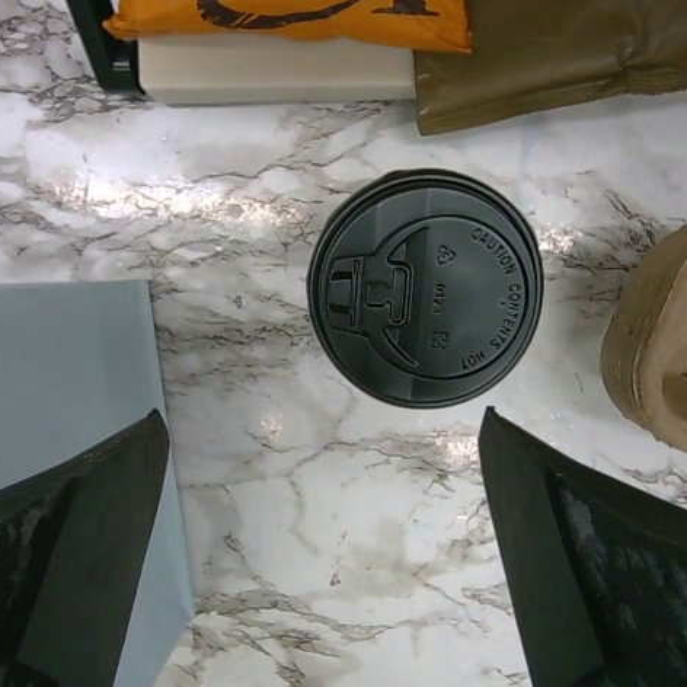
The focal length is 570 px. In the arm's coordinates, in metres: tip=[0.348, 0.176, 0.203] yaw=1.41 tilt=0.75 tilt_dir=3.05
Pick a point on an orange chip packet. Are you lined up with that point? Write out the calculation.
Orange chip packet: pixel (430, 25)
Where the gripper would land if lowered straight down: (340, 382)
Offset right in the image ≈ 0.037 m
Offset up in the image ≈ 0.150 m
Image right, in the arm's axes = (cos(yaw), sin(yaw)) = (cos(1.41), sin(1.41)) = (0.160, 0.987)
Image up, in the arm's axes = (-sin(yaw), cos(yaw)) = (-0.987, 0.160)
Move = offset right × image right + offset up × image up = 0.037 × (0.160, 0.987) + 0.150 × (-0.987, 0.160) = (-0.142, 0.061) m
Target = tip + move = (0.348, 0.176) + (-0.142, 0.061) = (0.206, 0.237) m
Length of the move = √((-0.142)² + 0.061²) = 0.155 m
Lined up (within 0.02 m)? 0.155 ≥ 0.02, so no
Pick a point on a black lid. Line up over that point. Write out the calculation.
Black lid: pixel (425, 280)
Where the gripper would land if lowered straight down: (340, 382)
Offset right in the image ≈ 0.031 m
Offset up in the image ≈ 0.038 m
Image right, in the arm's axes = (cos(yaw), sin(yaw)) = (cos(1.41), sin(1.41)) = (0.160, 0.987)
Image up, in the arm's axes = (-sin(yaw), cos(yaw)) = (-0.987, 0.160)
Move = offset right × image right + offset up × image up = 0.031 × (0.160, 0.987) + 0.038 × (-0.987, 0.160) = (-0.033, 0.037) m
Target = tip + move = (0.348, 0.176) + (-0.033, 0.037) = (0.315, 0.213) m
Length of the move = √((-0.033)² + 0.037²) = 0.050 m
Lined up already (within 0.02 m)? 0.050 ≥ 0.02, so no
